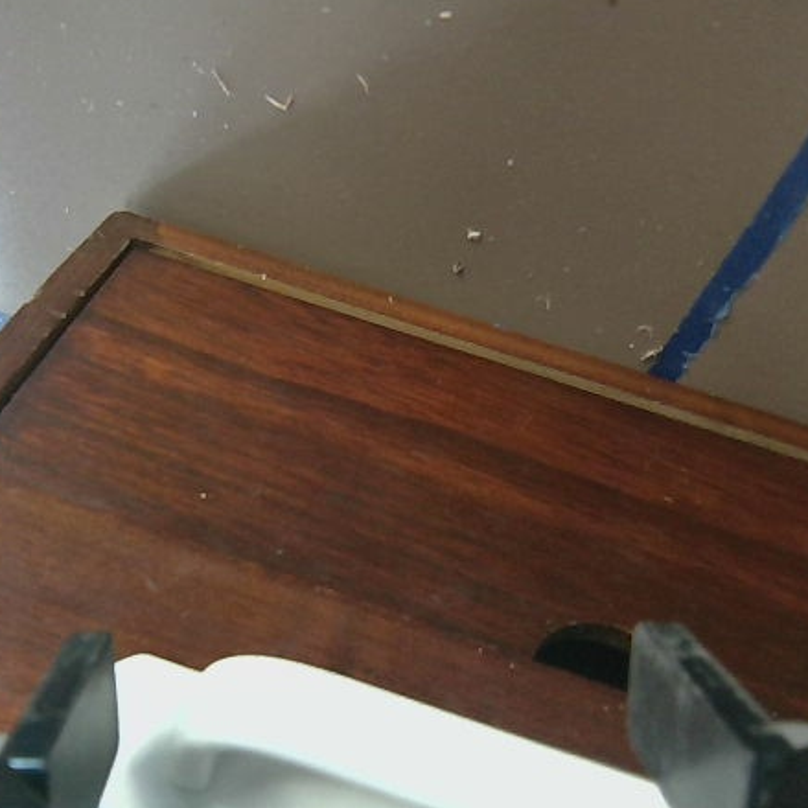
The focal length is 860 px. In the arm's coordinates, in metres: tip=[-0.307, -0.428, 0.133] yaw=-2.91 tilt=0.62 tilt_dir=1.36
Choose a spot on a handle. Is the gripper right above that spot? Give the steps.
Handle: pixel (389, 740)
Spot straight below the gripper: (489, 248)
Gap right in the image ≈ 0.006 m (as if seen from straight overhead; perspective puts the point's pixel left of the landing spot)
Gap up in the image ≈ -0.022 m
Image right, in the arm's axes = (cos(yaw), sin(yaw)) = (cos(-2.91), sin(-2.91)) = (-0.973, -0.230)
Image up, in the arm's axes = (-sin(yaw), cos(yaw)) = (0.230, -0.973)
Move = gap right · image right + gap up · image up = 0.006 · (-0.973, -0.230) + (-0.022) · (0.230, -0.973) = (-0.011, 0.020) m
Target = tip + move = (-0.307, -0.428) + (-0.011, 0.020) = (-0.318, -0.408) m
Length of the move = √((-0.011)² + 0.020²) = 0.023 m
Lined up (within 0.02 m)? 0.023 ≥ 0.02, so no
